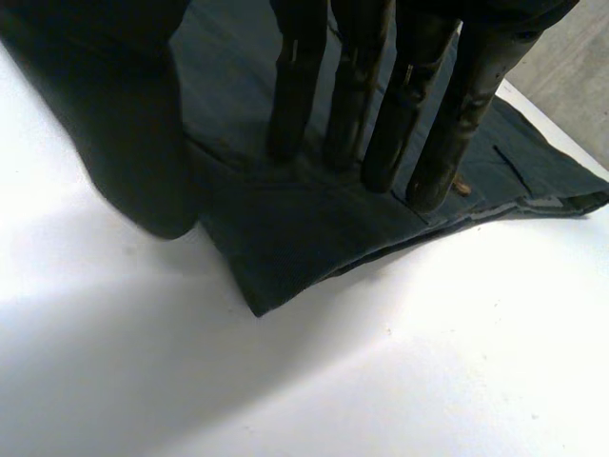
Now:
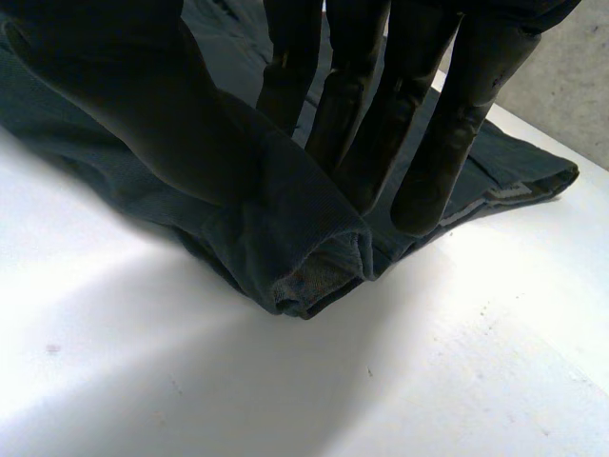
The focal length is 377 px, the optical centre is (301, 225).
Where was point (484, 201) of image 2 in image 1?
[516, 205]
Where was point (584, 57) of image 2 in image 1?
out of view
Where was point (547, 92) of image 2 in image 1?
[600, 111]
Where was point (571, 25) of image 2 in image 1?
out of view
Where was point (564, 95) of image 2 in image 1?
out of view
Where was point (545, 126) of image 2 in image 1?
[589, 145]
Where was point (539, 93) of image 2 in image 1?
[591, 111]
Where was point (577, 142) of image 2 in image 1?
out of view
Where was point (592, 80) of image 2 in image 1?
out of view
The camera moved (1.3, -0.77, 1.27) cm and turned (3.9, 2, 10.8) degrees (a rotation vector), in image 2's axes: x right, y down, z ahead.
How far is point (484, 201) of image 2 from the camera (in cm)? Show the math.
Match in image 1: (516, 205)
Lens distortion: small
Corrected for the turn = (516, 205) rotated by (-3.9, -2, -10.8) degrees = (493, 193)
Parallax in x = 493 − 484 = 9 px, too small to triangulate
Depth ≈ 25.5 cm
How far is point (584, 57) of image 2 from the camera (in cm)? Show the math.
Match in image 1: out of view, so can't triangulate
Depth ≈ 56.4 cm
